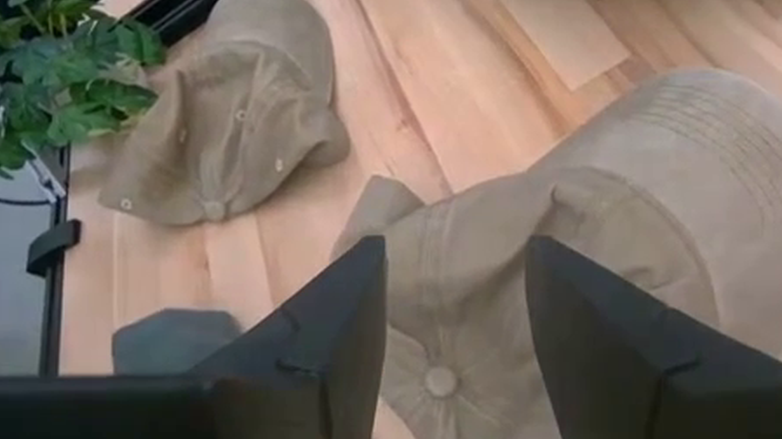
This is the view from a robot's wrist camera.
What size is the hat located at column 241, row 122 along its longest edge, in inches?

Best guess, 7.7 in.

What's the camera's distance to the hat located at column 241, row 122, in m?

It's about 0.405 m away.

